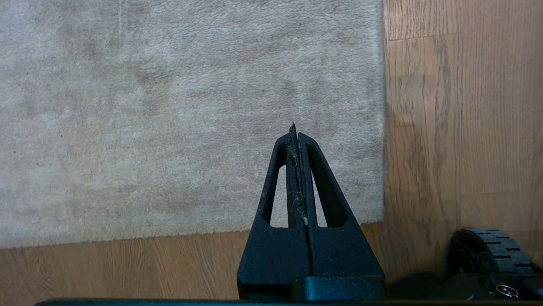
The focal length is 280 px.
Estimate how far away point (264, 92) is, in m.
0.508
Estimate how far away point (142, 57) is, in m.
0.512
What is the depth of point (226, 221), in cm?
55.9
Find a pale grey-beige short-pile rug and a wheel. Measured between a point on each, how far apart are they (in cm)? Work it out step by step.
Pale grey-beige short-pile rug: pixel (157, 89), depth ≈ 52.1 cm
Wheel: pixel (485, 252), depth ≈ 44.1 cm
Offset across the image ≈ 63.3 cm
Depth offset = 52.1 - 44.1 = 8.0 cm
Distance = √(offset across the image² + depth offset²) = √(63.3² + 8.0²) = 63.8 cm
